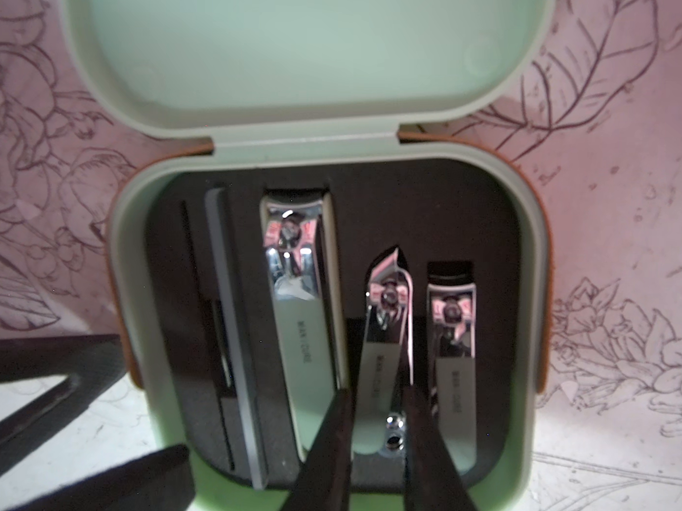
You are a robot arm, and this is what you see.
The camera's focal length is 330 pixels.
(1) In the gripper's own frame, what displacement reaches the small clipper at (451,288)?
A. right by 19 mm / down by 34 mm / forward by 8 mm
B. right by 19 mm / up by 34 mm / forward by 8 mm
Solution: B
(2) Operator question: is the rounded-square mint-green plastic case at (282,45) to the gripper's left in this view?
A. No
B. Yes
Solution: B
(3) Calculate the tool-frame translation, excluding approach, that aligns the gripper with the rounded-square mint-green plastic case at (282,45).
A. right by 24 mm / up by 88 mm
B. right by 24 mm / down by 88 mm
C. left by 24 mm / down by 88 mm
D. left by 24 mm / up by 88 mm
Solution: D
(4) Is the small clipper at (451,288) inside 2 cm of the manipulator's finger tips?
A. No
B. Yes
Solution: A
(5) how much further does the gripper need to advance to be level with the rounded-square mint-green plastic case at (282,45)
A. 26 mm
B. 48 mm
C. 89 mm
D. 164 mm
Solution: A
